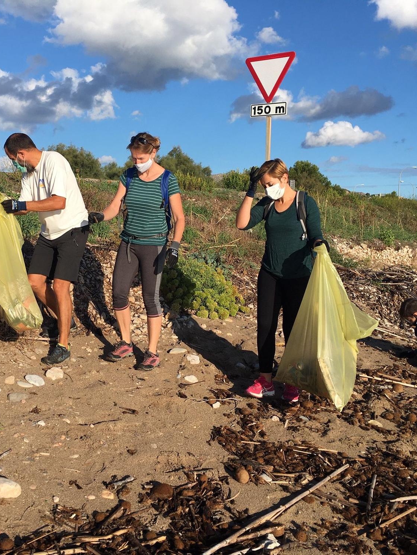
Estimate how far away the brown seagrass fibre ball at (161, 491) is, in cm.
276.8
